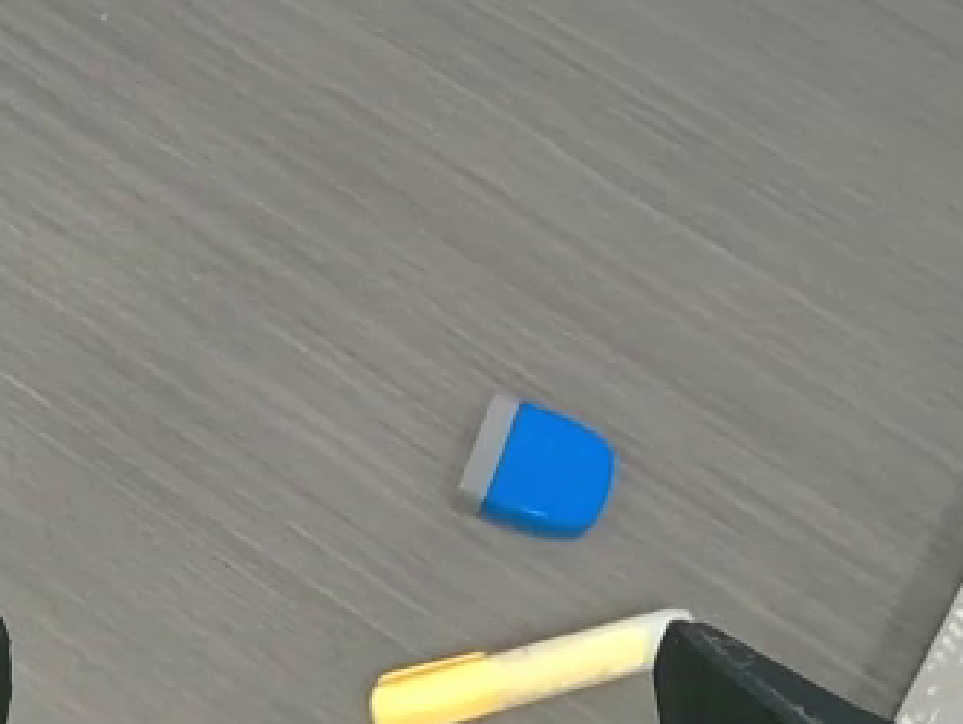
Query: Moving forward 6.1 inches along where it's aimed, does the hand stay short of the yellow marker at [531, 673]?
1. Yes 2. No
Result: 2
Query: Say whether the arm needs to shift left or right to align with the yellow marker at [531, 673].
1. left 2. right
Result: 2
